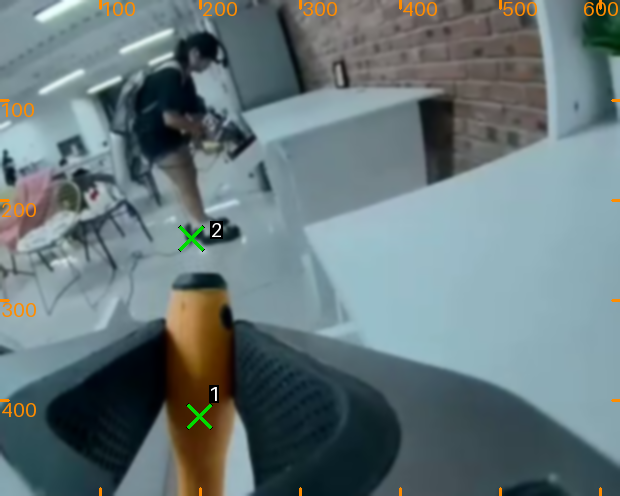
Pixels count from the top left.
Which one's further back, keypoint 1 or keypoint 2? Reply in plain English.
Of keypoint 1 and keypoint 2, the one farther from the camera is keypoint 2.

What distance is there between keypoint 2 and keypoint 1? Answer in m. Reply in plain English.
Going straight from keypoint 2 to keypoint 1 covers 1.97 meters.

